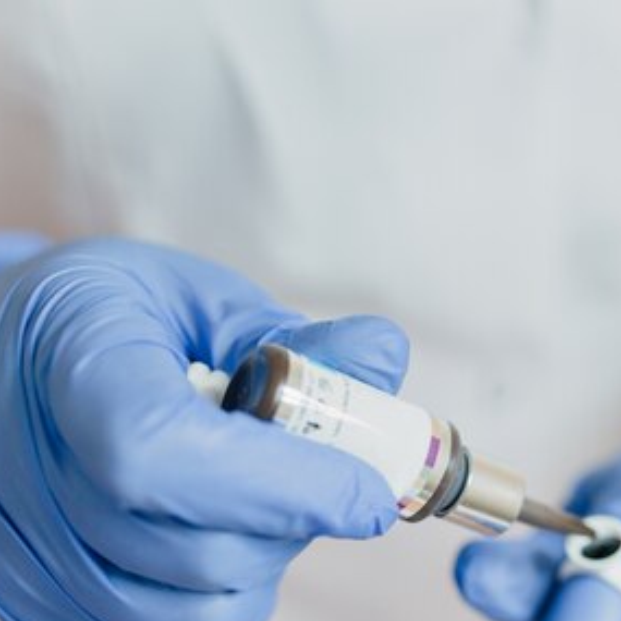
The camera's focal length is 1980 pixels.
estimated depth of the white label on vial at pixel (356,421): 47.7 centimeters.
